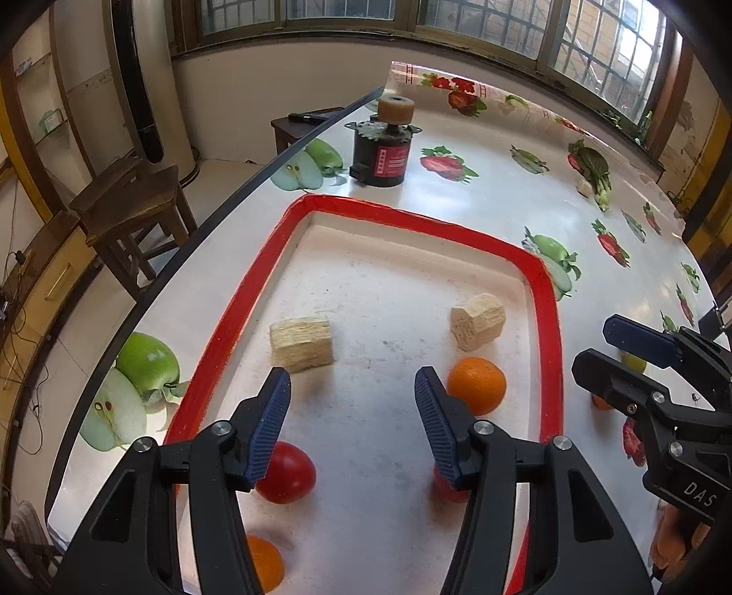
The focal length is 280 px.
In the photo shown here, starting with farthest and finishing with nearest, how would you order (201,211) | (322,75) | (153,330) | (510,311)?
(201,211)
(322,75)
(510,311)
(153,330)

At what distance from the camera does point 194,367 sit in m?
0.154

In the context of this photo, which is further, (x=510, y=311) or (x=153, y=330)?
(x=510, y=311)

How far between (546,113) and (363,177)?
385 mm

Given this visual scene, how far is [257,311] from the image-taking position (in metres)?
0.177

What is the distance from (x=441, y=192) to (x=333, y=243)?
0.464 ft

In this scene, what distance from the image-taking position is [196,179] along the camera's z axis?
1.544 metres

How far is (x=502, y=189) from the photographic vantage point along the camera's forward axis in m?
0.291

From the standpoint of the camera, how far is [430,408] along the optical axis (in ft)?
0.315

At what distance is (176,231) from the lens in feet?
2.570

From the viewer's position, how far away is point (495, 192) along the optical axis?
0.937ft

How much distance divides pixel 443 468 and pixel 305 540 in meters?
0.096

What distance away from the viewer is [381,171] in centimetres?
25.4

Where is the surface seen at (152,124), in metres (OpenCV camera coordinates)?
(-1.112, -0.982, 1.044)

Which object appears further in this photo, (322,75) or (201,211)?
(201,211)

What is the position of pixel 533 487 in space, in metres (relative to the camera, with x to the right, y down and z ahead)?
(0.058, 0.059, 0.061)

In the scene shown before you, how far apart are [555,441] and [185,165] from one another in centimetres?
202.9
